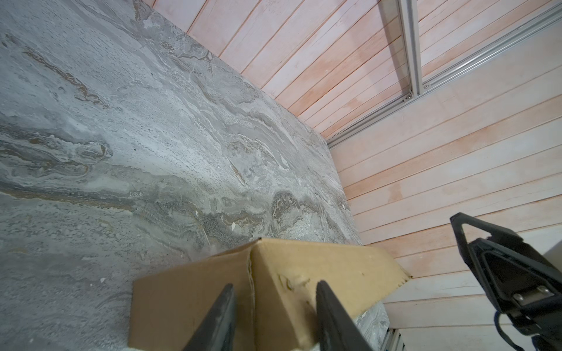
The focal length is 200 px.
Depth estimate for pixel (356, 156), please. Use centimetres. 87.4 centimetres
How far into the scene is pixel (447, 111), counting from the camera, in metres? 0.709 metres
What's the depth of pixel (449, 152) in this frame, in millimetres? 693 millimetres
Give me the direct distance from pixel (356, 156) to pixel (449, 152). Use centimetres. 31.0 centimetres
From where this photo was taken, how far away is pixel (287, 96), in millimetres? 632 millimetres
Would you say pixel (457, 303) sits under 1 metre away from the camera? yes
